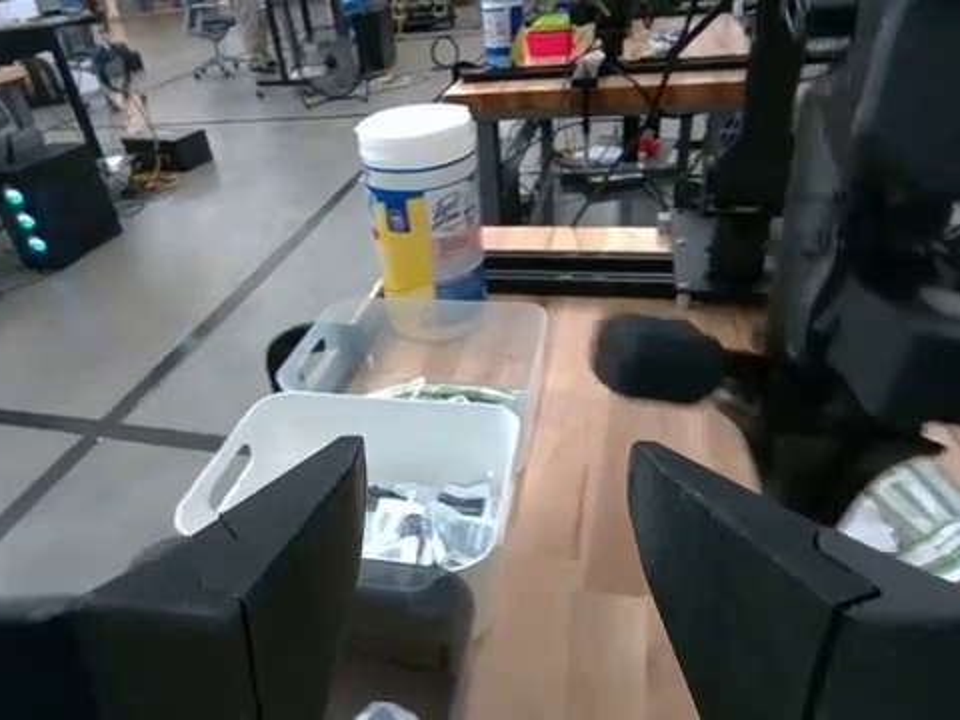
Q: Need the left-right offset of the white bin at 437,443 wrt the fingertips.
A: left: 2.2 cm
B: right: 2.2 cm
A: A
Q: would 15 cm of forward travel leave the gripper short of the white bin at 437,443
A: Yes
B: No
A: A
